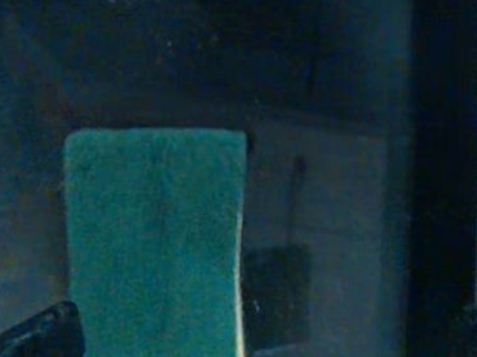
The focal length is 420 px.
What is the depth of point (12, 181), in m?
0.150
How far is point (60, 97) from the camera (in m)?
0.155
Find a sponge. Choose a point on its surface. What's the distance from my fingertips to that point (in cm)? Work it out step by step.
Where the fingertips would meet: pixel (264, 326), depth ≈ 9.5 cm
Sponge: pixel (155, 267), depth ≈ 13.1 cm
Ahead = object depth - fingertip depth = 13.1 - 9.5 = 3.6 cm
Right of the fingertips ≈ -3.4 cm
Down from the fingertips ≈ -0.6 cm
Distance = sqrt(ahead^2 + right^2 + down^2) = sqrt(3.6^2 + (-3.4)^2 + (-0.6)^2) = 5.0 cm
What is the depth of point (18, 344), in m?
0.073
